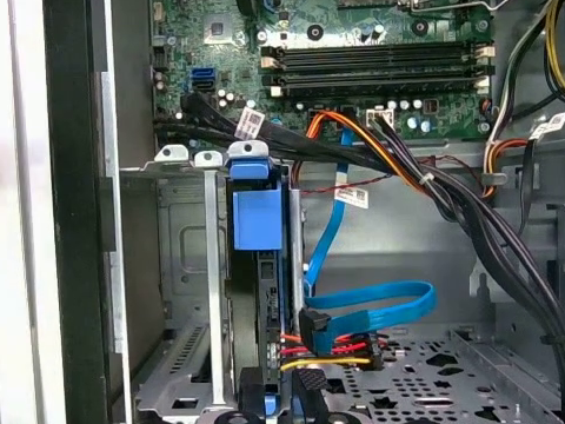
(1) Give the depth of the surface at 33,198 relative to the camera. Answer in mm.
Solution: about 364 millimetres
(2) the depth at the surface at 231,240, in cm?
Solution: about 21.0 centimetres
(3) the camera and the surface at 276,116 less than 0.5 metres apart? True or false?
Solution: true
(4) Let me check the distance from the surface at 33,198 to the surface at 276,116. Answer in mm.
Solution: about 207 millimetres
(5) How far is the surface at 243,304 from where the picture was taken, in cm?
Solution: about 21.4 centimetres
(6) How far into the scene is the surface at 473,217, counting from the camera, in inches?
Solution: about 10.7 inches
